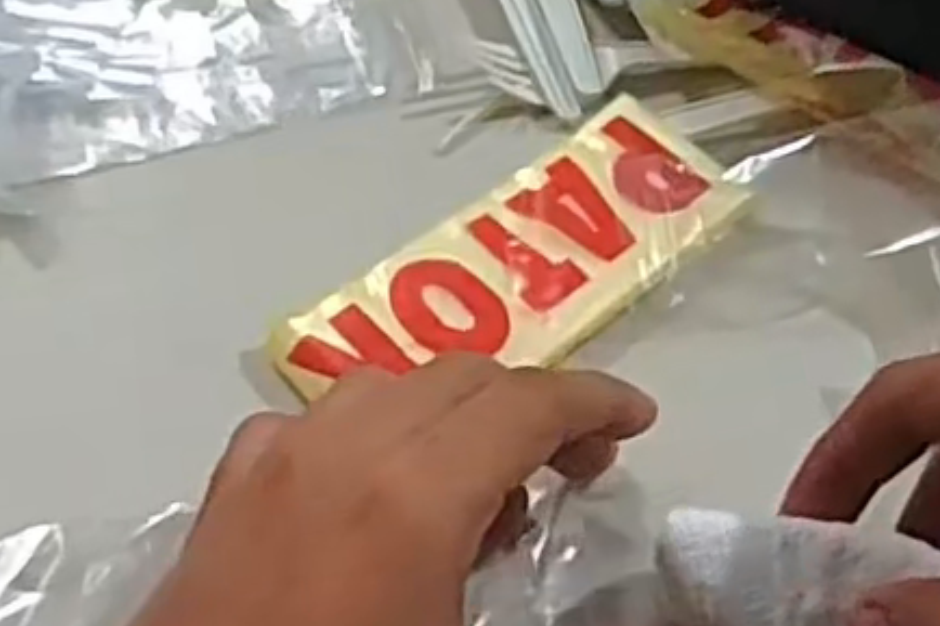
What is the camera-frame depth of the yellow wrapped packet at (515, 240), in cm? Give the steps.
Edges: (305, 401), (691, 142)
Physical size across the line of sight ≈ 12.4 cm
Size in the image = √((691 − 305)² + (401 − 142)²) = 465 px
Focal length ≈ 1310 px
Distance = focal length × physical size ÷ size in the image = 1310 × 12.4 ÷ 465 = 34.9 cm
